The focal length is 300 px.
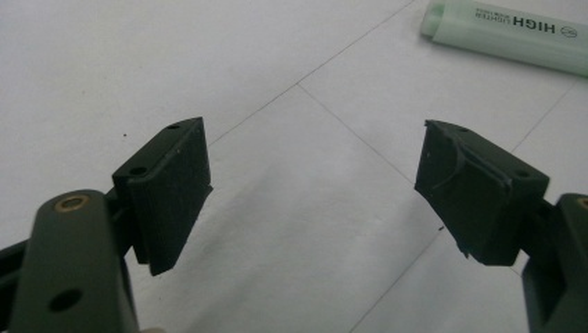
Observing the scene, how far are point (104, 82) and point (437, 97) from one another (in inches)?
6.53

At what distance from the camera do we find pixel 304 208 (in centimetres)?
12.1

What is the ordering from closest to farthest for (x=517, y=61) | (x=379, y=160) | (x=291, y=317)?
(x=291, y=317), (x=379, y=160), (x=517, y=61)

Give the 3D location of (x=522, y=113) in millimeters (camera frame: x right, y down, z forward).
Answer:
(107, -25, 140)

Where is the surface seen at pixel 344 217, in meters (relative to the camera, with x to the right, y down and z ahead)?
(0.020, 0.020, 0.119)

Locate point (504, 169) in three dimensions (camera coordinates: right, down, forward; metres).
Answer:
(0.050, 0.001, 0.071)

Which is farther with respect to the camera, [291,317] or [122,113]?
[122,113]

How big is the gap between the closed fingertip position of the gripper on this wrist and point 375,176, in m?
0.04

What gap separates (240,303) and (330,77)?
11.0 cm

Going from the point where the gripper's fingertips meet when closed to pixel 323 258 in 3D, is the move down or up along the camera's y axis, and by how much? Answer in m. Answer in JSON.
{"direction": "down", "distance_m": 0.039}

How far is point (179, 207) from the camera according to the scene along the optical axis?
0.08 m

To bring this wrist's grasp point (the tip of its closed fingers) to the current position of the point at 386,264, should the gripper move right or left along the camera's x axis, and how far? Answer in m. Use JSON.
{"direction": "right", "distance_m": 0.029}

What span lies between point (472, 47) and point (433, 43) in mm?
19

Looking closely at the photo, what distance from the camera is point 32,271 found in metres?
0.05

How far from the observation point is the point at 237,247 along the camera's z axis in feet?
0.38

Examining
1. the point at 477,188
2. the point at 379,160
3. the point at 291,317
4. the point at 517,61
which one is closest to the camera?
the point at 477,188

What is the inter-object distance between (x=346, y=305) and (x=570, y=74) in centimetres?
15.8

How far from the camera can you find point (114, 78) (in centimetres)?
15.3

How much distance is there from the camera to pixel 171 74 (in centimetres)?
15.4

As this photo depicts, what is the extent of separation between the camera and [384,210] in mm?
120

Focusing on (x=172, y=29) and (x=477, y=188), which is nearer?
(x=477, y=188)

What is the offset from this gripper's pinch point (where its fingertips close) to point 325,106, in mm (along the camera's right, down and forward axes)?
(10, -24, 36)

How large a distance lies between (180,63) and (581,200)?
0.541 feet

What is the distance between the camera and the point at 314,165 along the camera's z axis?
129 mm

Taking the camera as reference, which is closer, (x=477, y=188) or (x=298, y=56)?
(x=477, y=188)

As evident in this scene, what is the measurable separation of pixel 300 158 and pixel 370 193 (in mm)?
33

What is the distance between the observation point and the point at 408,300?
0.11 metres
